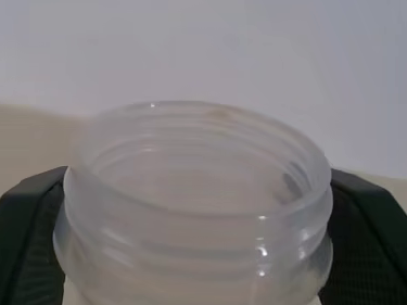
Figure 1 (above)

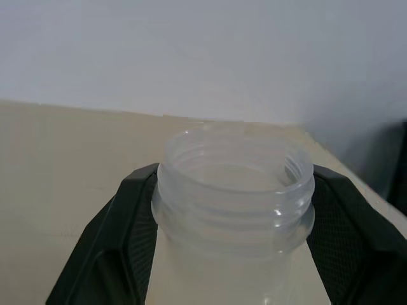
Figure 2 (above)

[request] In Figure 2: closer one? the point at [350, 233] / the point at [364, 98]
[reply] point at [350, 233]
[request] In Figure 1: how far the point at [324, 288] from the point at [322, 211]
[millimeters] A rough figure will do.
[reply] 15
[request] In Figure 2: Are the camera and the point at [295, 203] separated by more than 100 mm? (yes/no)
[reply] No.
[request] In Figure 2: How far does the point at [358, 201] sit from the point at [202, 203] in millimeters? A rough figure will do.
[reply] 42
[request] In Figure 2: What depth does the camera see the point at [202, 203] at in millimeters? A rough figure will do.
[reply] 69
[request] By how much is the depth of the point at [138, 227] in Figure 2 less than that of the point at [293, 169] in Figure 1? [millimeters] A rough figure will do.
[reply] 22
